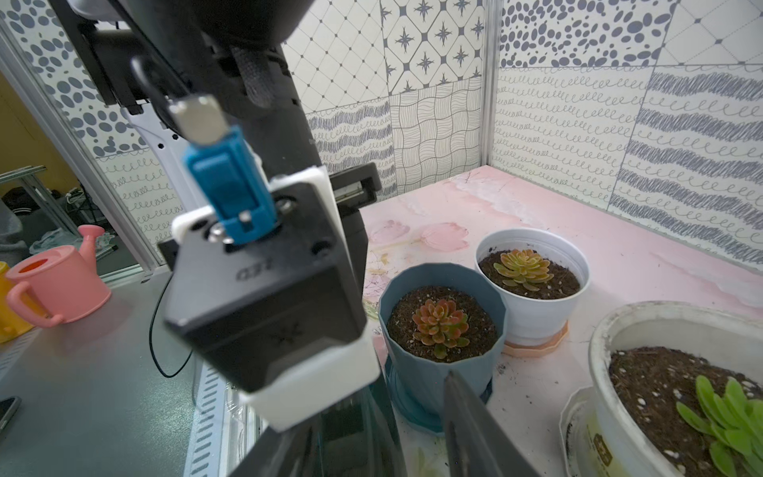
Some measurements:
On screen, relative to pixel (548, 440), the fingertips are higher.
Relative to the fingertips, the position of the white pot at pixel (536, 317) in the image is higher.
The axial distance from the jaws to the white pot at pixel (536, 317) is 0.171 metres.
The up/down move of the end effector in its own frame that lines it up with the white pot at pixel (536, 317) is 0.127 metres down.
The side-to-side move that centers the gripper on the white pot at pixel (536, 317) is 0.179 metres right.
